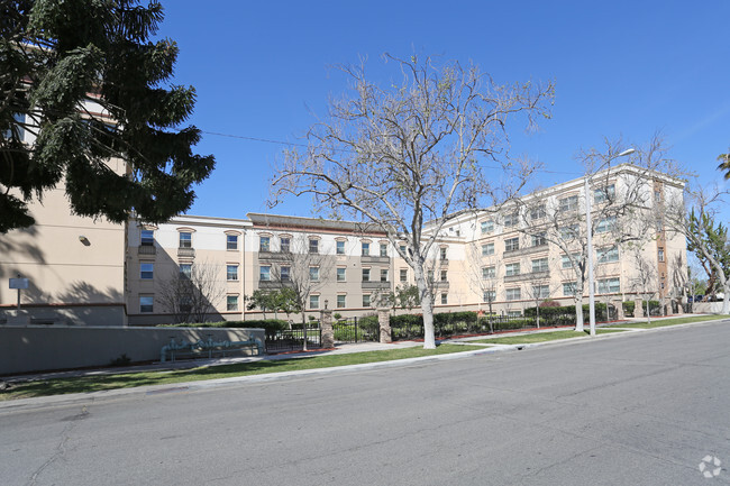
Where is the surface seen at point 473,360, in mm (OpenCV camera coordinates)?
(3633, 3953, 15172)

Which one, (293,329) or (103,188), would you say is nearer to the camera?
(103,188)

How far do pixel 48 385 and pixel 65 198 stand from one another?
10284 millimetres

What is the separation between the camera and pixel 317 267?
1679 inches

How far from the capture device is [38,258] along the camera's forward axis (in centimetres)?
1872

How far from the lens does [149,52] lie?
11.3 meters

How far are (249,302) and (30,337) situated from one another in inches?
1060

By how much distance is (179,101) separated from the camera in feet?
37.0

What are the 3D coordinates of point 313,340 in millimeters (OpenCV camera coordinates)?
(-2842, 5434, 25172)

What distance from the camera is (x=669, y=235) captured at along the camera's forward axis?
46.3 metres

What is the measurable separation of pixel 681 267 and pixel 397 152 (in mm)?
43880

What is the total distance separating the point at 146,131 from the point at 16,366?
32.7 ft

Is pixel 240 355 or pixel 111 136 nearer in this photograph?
pixel 111 136

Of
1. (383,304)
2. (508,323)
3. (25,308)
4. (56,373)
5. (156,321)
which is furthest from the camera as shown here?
(383,304)

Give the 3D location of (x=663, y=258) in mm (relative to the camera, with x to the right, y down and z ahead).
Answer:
(29998, 1582, 45531)

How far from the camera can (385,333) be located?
22078 mm

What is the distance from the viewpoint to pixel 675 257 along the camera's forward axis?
156 feet

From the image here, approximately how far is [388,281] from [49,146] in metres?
43.6

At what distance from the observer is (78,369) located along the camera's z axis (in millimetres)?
15703

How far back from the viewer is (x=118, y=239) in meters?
20.3

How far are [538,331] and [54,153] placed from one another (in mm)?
25516

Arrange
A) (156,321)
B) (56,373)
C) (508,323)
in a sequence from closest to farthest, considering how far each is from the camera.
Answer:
(56,373), (508,323), (156,321)

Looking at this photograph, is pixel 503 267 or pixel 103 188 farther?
pixel 503 267
